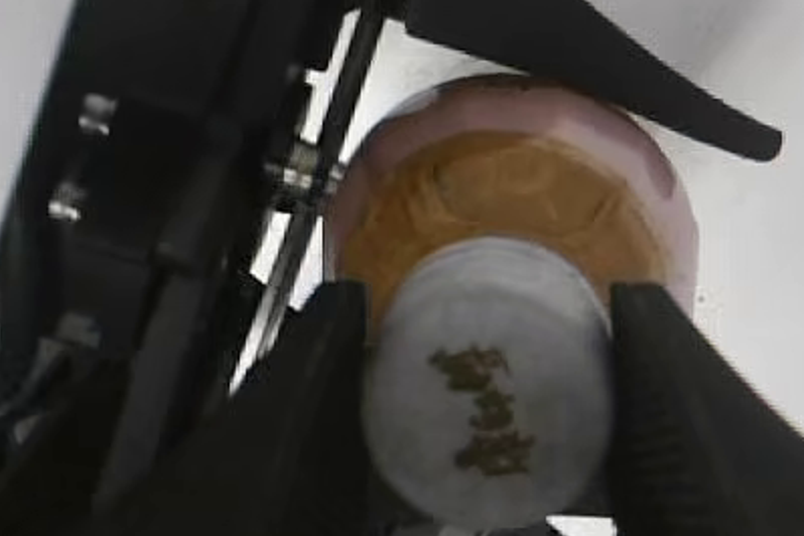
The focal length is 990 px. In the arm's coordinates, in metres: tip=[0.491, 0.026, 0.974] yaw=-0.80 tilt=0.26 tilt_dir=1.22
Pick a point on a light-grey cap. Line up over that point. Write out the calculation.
Light-grey cap: pixel (482, 385)
Where the gripper would land: (493, 358)
Gap right in the image ≈ 0.001 m
Gap up in the image ≈ 0.004 m
Image right, in the arm's axes = (cos(yaw), sin(yaw)) = (cos(-0.80), sin(-0.80)) = (0.697, -0.717)
Image up, in the arm's axes = (-sin(yaw), cos(yaw)) = (0.717, 0.697)
Move = gap right × image right + gap up × image up = 0.001 × (0.697, -0.717) + 0.004 × (0.717, 0.697) = (0.004, 0.002) m
Goal = tip + move = (0.491, 0.026) + (0.004, 0.002) = (0.495, 0.028) m
Length of the move = √(0.004² + 0.002²) = 0.004 m
Lined up before the move (within 0.02 m)? 0.004 < 0.02, so yes
